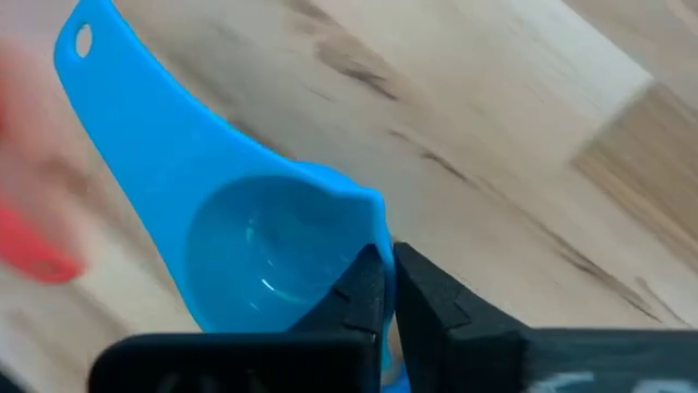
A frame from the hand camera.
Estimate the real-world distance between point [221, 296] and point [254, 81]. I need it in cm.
7.5
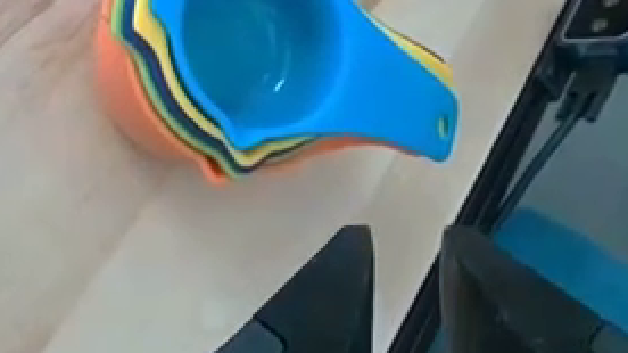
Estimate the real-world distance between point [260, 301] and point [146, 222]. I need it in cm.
6.1
